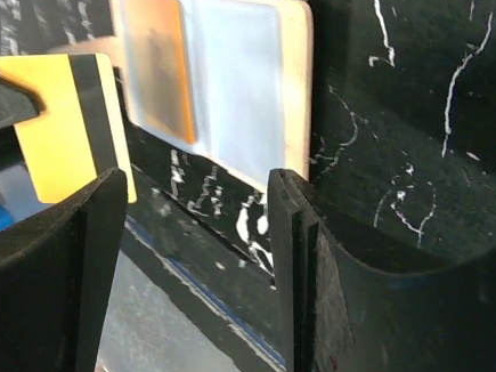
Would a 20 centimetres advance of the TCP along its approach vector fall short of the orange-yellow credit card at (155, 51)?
Nope

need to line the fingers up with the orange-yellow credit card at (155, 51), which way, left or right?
For the orange-yellow credit card at (155, 51), it's left.

